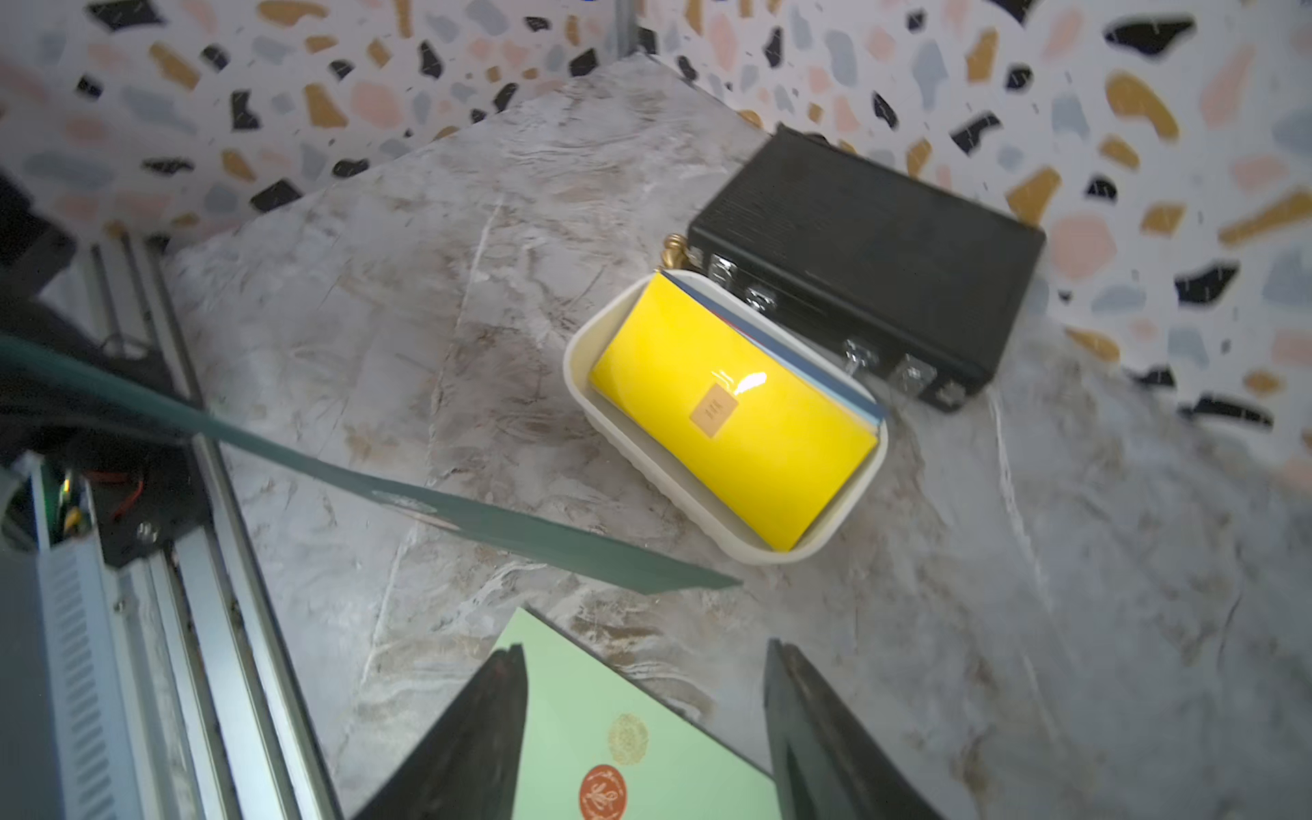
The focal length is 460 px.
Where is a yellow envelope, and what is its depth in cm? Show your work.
Location: (772, 445)
Edges: (685, 465), (769, 355)
Size in pixels = sqrt((769 - 685)**2 + (465 - 355)**2) = 138 px
Real size ~ 10.7 cm
Depth = focal length * real size / size in pixels = 460 * 10.7 / 138 = 35.7 cm
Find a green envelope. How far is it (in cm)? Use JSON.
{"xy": [612, 749], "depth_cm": 30.3}
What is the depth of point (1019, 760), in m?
0.302
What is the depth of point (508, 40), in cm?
66.7
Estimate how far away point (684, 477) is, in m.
0.395
